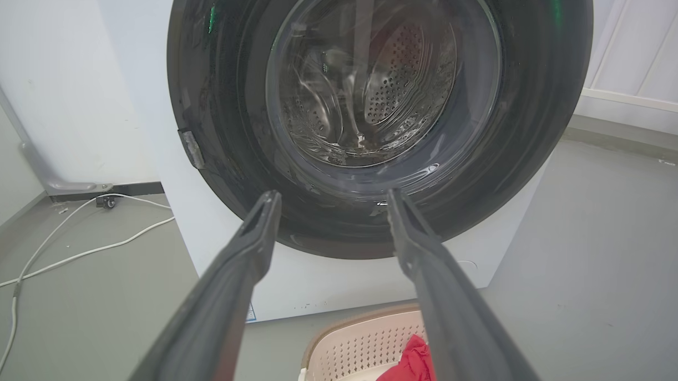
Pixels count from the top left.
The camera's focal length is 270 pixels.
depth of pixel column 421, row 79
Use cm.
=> Looks like 40.2 cm.
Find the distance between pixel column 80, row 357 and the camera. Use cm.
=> I'd estimate 55.5 cm.
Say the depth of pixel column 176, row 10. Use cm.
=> 24.9 cm, roughly.
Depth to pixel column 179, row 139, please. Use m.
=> I'd say 0.337 m.
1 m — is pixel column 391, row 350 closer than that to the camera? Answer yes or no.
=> Yes.
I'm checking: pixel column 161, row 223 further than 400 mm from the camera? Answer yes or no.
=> Yes.
